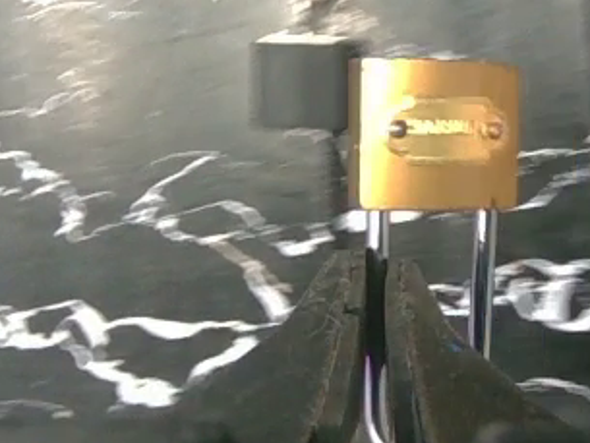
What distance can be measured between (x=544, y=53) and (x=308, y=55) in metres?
0.08

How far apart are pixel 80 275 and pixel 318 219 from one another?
3.87 inches

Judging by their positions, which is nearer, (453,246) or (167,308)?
(453,246)

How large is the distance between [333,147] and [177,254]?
74 mm

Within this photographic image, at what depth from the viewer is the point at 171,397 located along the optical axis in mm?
340

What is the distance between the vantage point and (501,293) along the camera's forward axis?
30.2cm

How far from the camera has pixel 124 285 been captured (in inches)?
13.22

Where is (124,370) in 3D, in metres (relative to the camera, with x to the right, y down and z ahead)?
(-0.066, 0.058, 0.342)

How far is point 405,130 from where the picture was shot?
0.13 meters

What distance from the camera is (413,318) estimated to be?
0.361ft

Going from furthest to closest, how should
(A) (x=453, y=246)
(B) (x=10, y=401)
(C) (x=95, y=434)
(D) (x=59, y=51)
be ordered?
(B) (x=10, y=401) → (D) (x=59, y=51) → (A) (x=453, y=246) → (C) (x=95, y=434)

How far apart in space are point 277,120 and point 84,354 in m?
0.13

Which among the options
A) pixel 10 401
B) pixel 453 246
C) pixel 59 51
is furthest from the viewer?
pixel 10 401

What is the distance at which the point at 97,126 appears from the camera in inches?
12.87

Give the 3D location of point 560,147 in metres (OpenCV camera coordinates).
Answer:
(0.094, -0.026, 0.288)

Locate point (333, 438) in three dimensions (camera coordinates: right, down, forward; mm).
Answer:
(4, 19, 77)

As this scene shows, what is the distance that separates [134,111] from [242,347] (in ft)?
0.32

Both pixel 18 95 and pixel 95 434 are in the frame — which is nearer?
pixel 95 434

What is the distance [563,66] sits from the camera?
28.3cm

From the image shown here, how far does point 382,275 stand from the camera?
137 mm

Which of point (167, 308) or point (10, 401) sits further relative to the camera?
point (10, 401)

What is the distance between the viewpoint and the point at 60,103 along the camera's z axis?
329mm
